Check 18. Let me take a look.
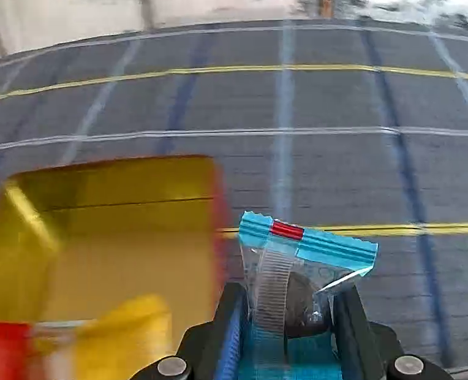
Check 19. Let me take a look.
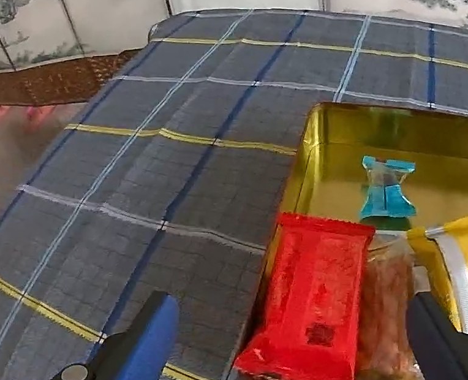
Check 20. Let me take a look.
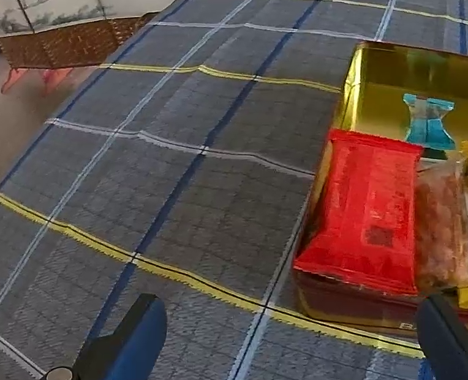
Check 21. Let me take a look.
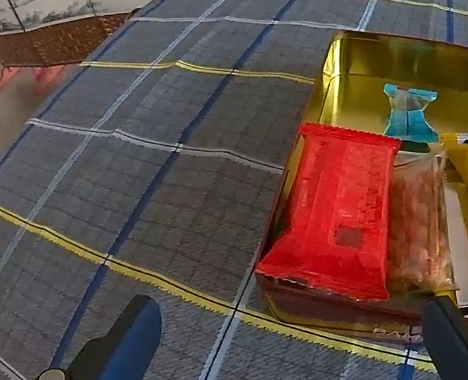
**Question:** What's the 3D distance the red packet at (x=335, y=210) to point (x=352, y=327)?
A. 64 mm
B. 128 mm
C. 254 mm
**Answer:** A. 64 mm

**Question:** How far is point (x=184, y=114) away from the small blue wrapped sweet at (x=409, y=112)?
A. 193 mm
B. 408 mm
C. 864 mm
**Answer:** A. 193 mm

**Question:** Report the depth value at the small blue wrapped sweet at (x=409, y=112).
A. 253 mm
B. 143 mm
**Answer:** A. 253 mm

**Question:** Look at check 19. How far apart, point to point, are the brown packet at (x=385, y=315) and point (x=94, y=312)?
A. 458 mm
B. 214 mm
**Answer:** B. 214 mm

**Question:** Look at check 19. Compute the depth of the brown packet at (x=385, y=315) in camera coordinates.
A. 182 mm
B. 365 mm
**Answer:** A. 182 mm

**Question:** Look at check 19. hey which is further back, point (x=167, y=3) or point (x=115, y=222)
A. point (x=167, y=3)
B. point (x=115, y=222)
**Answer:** A. point (x=167, y=3)

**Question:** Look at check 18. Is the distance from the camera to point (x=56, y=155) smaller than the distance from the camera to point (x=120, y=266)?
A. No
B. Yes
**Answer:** A. No

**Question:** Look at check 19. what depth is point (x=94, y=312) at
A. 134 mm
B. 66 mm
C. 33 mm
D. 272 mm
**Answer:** D. 272 mm

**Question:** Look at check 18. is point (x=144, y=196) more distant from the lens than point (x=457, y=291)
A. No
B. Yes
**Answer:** B. Yes

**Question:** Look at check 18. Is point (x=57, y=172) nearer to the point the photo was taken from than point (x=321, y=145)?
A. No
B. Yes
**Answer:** B. Yes

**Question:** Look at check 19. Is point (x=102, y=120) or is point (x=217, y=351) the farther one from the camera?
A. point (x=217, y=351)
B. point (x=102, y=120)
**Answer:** B. point (x=102, y=120)

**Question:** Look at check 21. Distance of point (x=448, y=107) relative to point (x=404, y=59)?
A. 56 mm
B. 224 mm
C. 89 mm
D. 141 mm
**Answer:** A. 56 mm

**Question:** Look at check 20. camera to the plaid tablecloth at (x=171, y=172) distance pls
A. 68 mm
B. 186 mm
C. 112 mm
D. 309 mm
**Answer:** D. 309 mm

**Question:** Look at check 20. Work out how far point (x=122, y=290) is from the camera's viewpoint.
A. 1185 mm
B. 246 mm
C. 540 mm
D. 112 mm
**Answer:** B. 246 mm

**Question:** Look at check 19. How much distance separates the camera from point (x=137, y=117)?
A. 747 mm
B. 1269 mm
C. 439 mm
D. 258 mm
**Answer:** C. 439 mm

